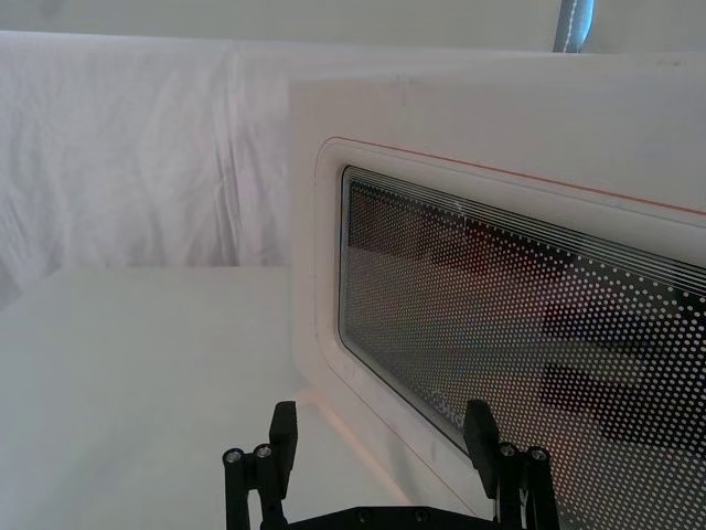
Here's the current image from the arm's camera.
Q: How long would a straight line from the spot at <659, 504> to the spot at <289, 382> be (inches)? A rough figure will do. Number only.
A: 11
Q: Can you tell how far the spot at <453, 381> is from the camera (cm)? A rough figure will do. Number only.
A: 22
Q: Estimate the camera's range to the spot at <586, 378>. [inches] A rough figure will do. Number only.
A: 6
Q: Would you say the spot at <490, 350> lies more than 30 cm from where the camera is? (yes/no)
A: no
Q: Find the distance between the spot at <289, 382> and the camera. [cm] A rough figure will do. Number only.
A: 39
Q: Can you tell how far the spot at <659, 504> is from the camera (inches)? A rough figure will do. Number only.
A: 6
